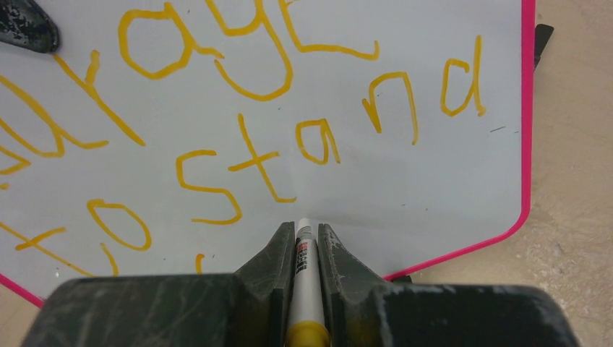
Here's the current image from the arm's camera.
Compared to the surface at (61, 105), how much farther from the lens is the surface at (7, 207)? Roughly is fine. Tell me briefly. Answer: Roughly 27 millimeters.
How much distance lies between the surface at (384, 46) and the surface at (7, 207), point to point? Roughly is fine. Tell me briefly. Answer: Around 222 millimeters.
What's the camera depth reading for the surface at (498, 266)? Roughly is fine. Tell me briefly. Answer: Maybe 252 millimeters.
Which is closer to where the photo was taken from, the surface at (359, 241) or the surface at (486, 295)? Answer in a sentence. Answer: The closer one is the surface at (486, 295).
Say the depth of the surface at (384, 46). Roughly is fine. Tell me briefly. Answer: 150 millimeters from the camera.
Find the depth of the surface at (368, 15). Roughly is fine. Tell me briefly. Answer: 142 millimeters, roughly.
